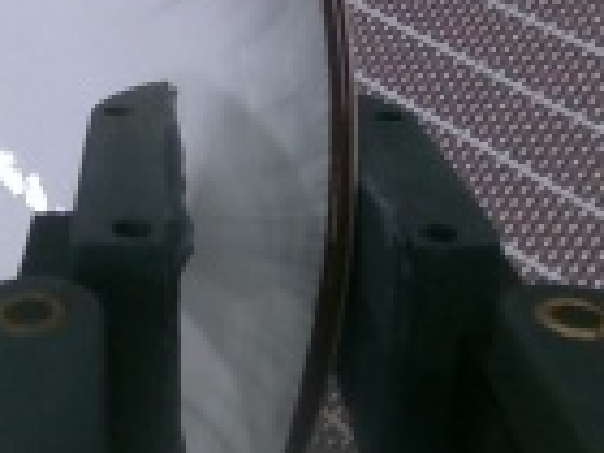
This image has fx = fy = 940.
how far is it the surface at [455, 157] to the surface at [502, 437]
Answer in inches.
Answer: About 3.8 inches.
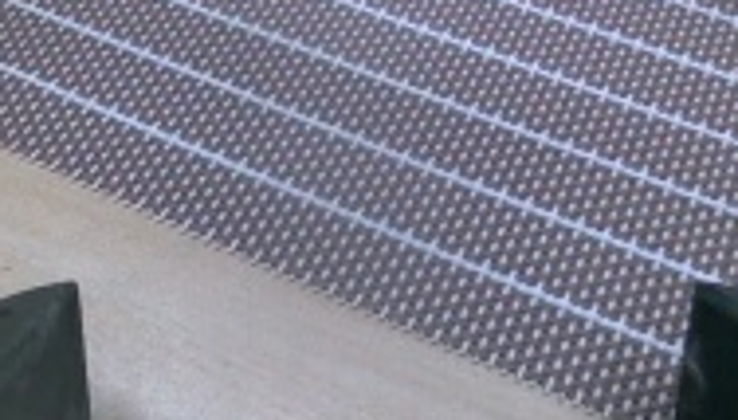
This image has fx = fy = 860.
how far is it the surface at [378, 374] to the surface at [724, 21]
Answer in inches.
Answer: About 3.4 inches.
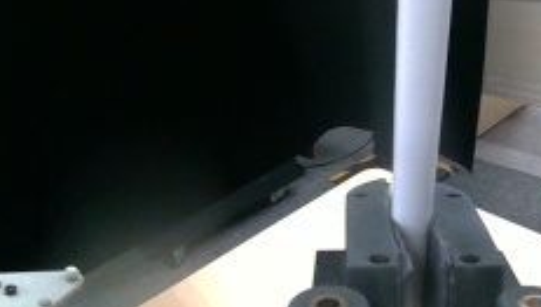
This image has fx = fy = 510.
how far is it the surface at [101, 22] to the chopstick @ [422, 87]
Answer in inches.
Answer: About 53.5 inches.
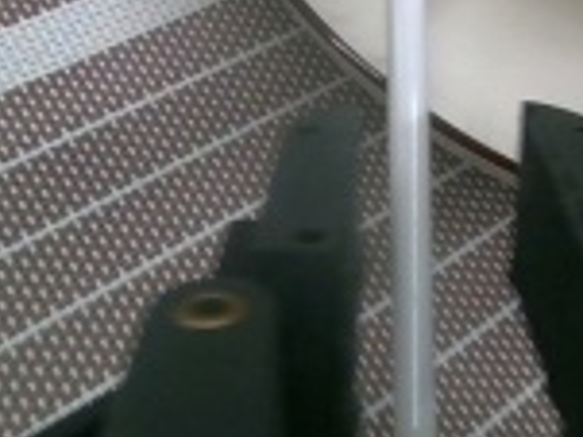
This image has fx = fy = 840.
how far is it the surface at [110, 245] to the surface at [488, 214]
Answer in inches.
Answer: About 2.6 inches.
